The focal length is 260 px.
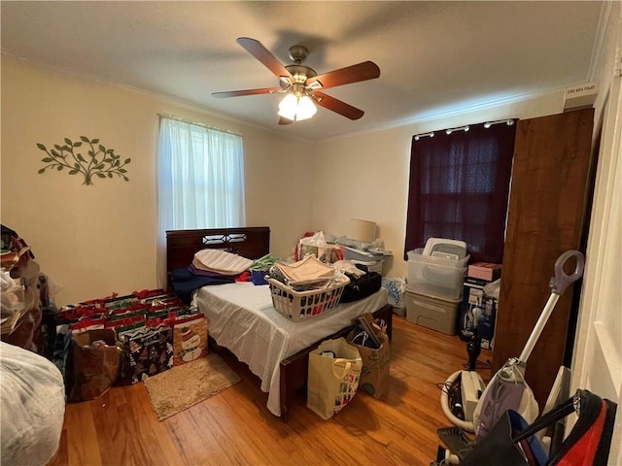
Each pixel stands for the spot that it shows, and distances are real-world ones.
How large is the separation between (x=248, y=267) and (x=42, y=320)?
161 centimetres

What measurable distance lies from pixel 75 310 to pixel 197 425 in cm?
150

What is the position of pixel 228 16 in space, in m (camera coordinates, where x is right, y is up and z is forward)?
(-0.47, 1.24, 1.50)

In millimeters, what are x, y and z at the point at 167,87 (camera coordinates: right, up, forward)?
(-1352, 1370, 2459)

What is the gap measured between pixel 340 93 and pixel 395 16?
3.35 feet

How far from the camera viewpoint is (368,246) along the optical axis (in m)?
3.44

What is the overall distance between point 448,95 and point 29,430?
10.8 feet

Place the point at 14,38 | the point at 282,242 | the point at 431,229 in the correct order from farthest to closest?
the point at 282,242
the point at 431,229
the point at 14,38

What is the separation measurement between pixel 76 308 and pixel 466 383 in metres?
3.06

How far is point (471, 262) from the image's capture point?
278cm

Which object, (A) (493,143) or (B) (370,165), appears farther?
(B) (370,165)

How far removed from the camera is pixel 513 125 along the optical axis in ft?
8.09

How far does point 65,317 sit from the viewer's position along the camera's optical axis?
206cm

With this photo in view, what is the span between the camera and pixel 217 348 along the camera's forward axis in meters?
2.27

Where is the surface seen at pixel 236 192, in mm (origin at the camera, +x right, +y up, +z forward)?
(-937, 508, 3287)

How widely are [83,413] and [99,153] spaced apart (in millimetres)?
2026

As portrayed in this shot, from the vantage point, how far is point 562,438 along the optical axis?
112cm

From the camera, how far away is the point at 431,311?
9.34 ft

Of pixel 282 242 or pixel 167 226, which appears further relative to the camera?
pixel 282 242

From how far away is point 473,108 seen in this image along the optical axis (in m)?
2.72

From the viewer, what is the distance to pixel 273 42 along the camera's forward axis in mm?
1723

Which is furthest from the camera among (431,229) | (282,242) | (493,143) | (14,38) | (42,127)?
(282,242)

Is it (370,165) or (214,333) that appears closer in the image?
(214,333)
